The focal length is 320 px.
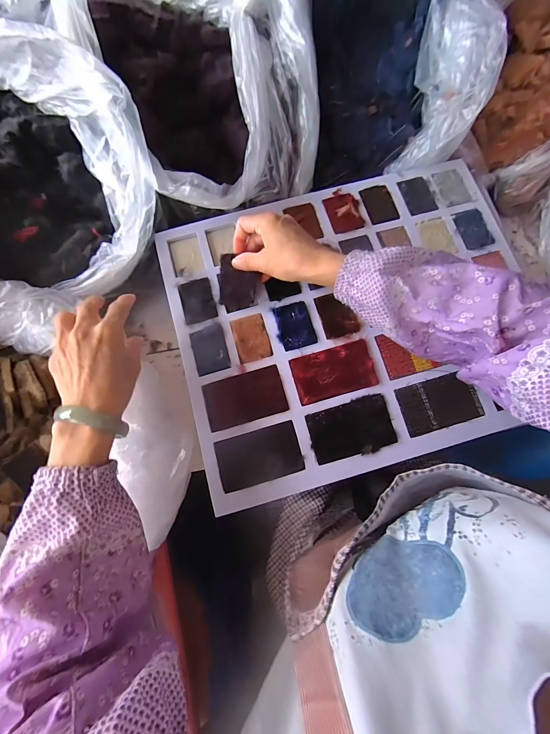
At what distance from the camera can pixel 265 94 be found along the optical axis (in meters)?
0.37

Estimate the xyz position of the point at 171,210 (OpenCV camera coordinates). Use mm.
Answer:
(-139, -211, 428)

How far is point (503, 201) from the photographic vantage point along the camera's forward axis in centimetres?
45.7

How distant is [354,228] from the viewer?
403 mm

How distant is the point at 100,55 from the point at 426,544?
1.860ft

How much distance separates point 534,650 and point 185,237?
0.47 metres

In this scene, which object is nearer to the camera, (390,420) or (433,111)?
(390,420)

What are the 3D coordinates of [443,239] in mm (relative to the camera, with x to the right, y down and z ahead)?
(215, -163, 404)

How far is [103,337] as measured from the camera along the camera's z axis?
273mm

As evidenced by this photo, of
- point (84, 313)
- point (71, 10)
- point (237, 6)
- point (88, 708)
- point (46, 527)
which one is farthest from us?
point (237, 6)

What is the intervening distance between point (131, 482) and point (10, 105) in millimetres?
473

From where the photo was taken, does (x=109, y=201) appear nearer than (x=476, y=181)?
Yes

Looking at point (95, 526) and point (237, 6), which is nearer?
point (95, 526)

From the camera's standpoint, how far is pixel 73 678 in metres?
0.20

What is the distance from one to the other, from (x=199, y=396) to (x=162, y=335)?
0.432ft

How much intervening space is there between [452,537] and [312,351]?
0.21m

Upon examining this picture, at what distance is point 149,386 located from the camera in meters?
0.35

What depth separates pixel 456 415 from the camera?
1.135 feet

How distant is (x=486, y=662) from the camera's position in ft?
0.52

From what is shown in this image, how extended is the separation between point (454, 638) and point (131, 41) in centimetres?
63.2

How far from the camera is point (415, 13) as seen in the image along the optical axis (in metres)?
0.42

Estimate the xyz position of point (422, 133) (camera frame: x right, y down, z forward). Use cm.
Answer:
(18.9, -29.9, 40.6)

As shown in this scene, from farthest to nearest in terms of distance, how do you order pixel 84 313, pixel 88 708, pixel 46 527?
1. pixel 84 313
2. pixel 46 527
3. pixel 88 708
